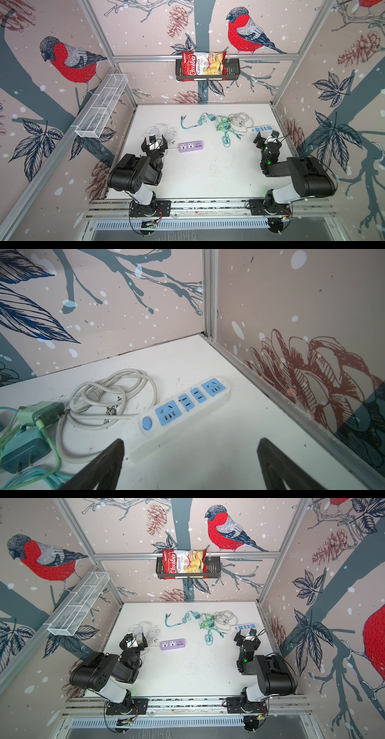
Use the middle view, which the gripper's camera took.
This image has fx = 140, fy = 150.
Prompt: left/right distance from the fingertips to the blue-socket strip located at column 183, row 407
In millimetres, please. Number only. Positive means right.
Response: -12

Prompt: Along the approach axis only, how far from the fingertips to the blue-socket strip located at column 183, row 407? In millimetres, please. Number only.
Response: 106

